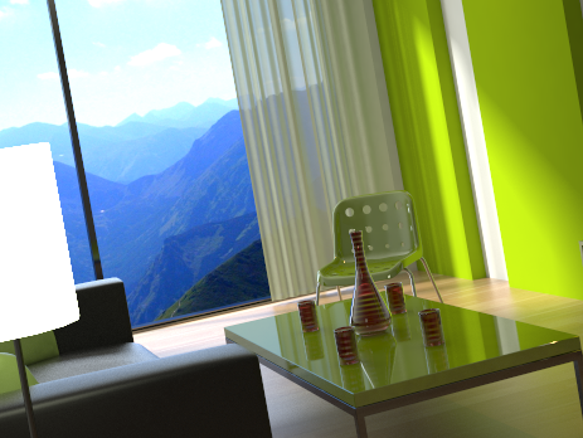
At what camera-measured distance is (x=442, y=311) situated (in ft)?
14.8

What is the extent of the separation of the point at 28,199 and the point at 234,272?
37.6 feet

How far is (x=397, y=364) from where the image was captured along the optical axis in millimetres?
3742

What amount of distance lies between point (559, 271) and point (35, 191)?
169 inches

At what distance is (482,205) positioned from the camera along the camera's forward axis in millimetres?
7122

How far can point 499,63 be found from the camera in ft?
20.8

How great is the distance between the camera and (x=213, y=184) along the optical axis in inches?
541

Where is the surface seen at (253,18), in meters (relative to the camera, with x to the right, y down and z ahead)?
(-0.26, -1.37, 7.58)

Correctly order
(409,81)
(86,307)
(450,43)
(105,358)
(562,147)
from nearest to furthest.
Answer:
(105,358) → (86,307) → (562,147) → (450,43) → (409,81)

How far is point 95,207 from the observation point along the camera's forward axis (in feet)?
44.5

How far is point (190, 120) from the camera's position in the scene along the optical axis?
13664mm

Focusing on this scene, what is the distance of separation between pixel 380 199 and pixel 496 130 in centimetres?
105

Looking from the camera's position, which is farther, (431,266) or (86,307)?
(431,266)

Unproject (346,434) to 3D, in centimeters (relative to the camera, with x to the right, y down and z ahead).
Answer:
(21, 81, 428)

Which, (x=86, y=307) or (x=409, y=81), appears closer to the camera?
(x=86, y=307)

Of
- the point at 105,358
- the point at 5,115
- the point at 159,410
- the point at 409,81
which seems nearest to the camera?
the point at 159,410

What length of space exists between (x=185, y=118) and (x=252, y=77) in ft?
20.2

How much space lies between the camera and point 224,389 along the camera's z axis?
2.90m

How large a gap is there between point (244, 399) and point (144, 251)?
10.9 meters

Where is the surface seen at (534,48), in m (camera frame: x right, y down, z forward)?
(1.31, -0.92, 5.94)

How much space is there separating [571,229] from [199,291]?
834 cm

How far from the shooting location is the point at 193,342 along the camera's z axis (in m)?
6.78
